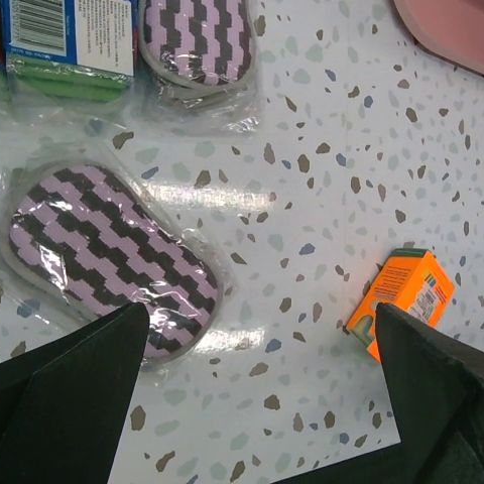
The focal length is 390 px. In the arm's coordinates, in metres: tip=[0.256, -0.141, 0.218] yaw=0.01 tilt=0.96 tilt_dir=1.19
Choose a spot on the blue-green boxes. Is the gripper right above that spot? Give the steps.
Blue-green boxes: pixel (69, 41)
Spot straight below the gripper: (165, 283)
Offset right in the picture: about -0.064 m
Offset up in the picture: about 0.153 m
Picture right, in the arm's axes = (cos(yaw), sin(yaw)) = (cos(0.01), sin(0.01)) = (1.000, 0.010)
Picture up, in the arm's axes = (-sin(yaw), cos(yaw)) = (-0.010, 1.000)
Move = offset right * picture right + offset up * picture up = -0.064 * (1.000, 0.010) + 0.153 * (-0.010, 1.000) = (-0.066, 0.152) m
Target = tip + move = (0.256, -0.141) + (-0.066, 0.152) = (0.190, 0.011) m
Length of the move = sqrt((-0.066)^2 + 0.152^2) = 0.166 m
Lined up (within 0.02 m)? 0.166 >= 0.02, so no
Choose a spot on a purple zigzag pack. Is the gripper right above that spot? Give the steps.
Purple zigzag pack: pixel (113, 261)
Spot straight below the gripper: (165, 283)
Offset right in the picture: about -0.035 m
Offset up in the picture: about 0.015 m
Picture right, in the arm's axes = (cos(yaw), sin(yaw)) = (cos(0.01), sin(0.01)) = (1.000, 0.010)
Picture up, in the arm's axes = (-sin(yaw), cos(yaw)) = (-0.010, 1.000)
Move = offset right * picture right + offset up * picture up = -0.035 * (1.000, 0.010) + 0.015 * (-0.010, 1.000) = (-0.035, 0.015) m
Target = tip + move = (0.256, -0.141) + (-0.035, 0.015) = (0.221, -0.126) m
Length of the move = sqrt((-0.035)^2 + 0.015^2) = 0.038 m
Lined up (within 0.02 m)? 0.038 >= 0.02, so no
